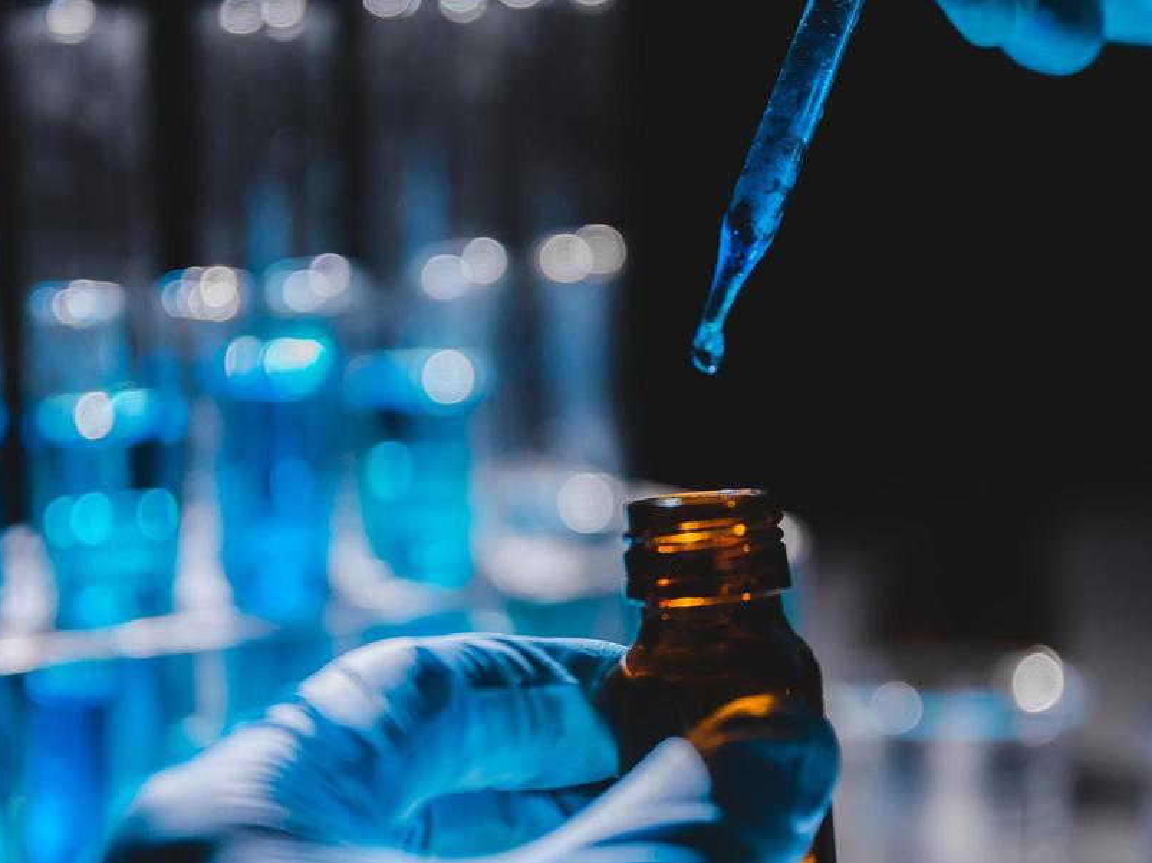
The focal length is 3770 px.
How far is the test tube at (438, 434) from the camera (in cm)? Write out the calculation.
Edge pixels: (444, 239), (413, 586)
Actual span ≈ 7.0 cm
Span in the image = √((444 - 413)² + (586 - 239)²) = 348 px
Depth = focal length · actual span / span in the image = 3770 · 7.0 / 348 = 75.8 cm
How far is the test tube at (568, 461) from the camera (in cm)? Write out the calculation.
Edge pixels: (552, 232), (555, 635)
Actual span ≈ 8.5 cm
Span in the image = √((555 - 552)² + (635 - 232)²) = 403 px
Depth = focal length · actual span / span in the image = 3770 · 8.5 / 403 = 79.5 cm
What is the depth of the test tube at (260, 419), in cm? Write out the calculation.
Edge pixels: (272, 262), (301, 626)
Actual span ≈ 7.1 cm
Span in the image = √((301 - 272)² + (626 - 262)²) = 365 px
Depth = focal length · actual span / span in the image = 3770 · 7.1 / 365 = 73.3 cm
